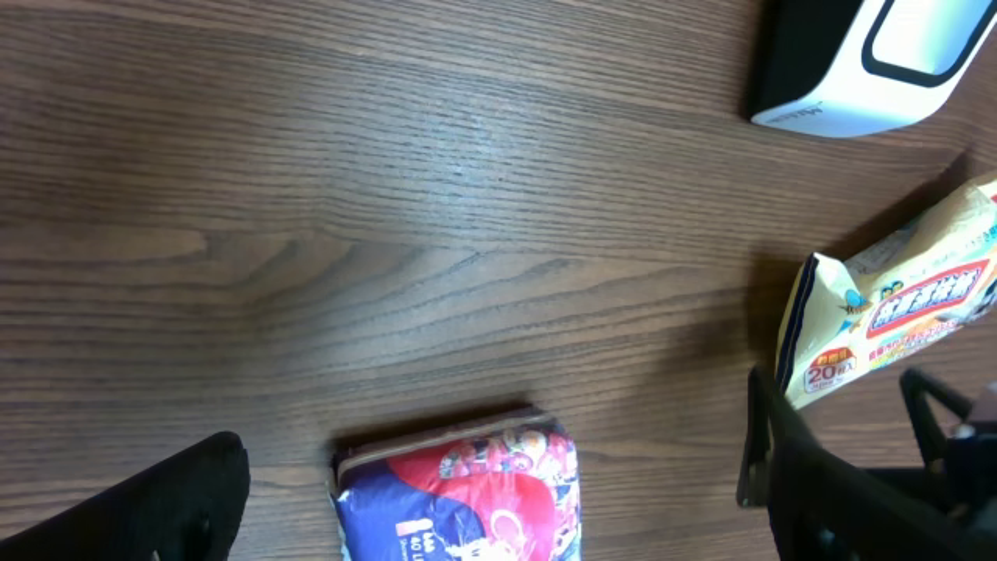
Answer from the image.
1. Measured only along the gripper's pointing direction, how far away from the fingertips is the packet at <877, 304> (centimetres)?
19.9
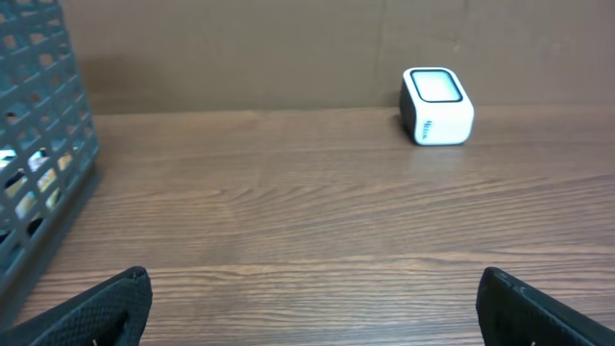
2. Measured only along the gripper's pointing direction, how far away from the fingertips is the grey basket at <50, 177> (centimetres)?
19.5
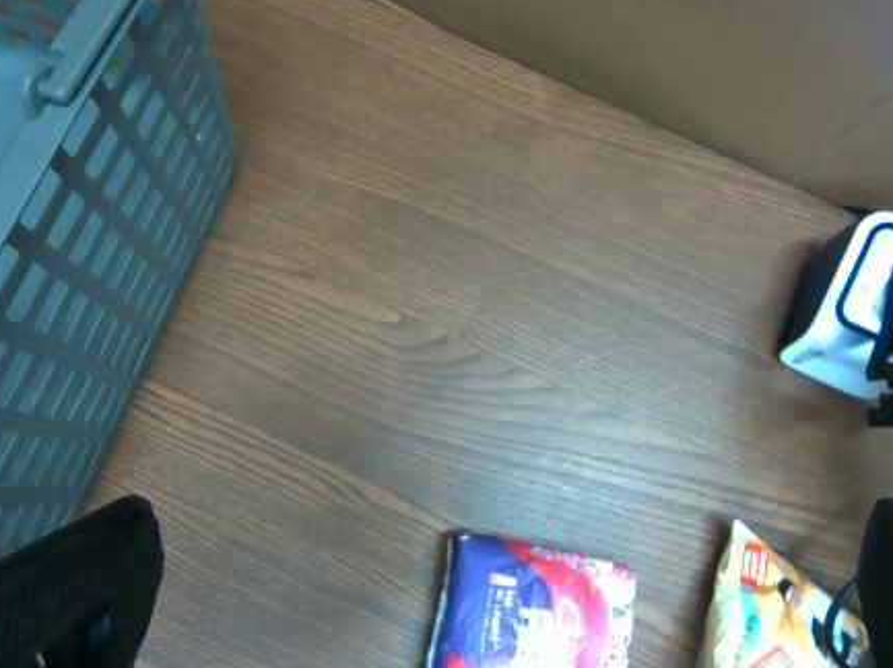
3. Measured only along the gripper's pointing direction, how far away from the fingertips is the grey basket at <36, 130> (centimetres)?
18.4
